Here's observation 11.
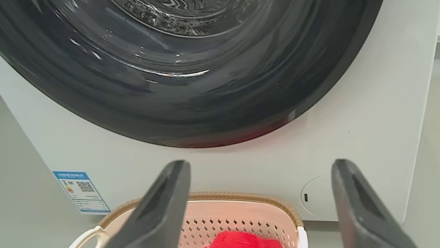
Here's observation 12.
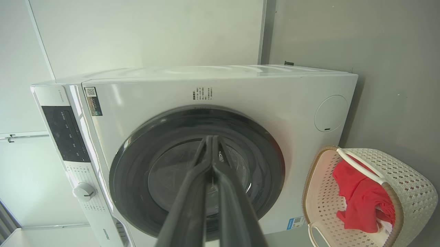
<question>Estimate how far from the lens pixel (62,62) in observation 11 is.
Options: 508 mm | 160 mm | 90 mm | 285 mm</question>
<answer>508 mm</answer>
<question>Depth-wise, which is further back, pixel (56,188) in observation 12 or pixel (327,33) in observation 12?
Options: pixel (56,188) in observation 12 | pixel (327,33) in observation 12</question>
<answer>pixel (56,188) in observation 12</answer>
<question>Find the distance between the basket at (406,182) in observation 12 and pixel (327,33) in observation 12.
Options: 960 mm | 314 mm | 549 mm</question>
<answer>549 mm</answer>
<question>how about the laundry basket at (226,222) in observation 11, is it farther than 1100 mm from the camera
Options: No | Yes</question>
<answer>No</answer>
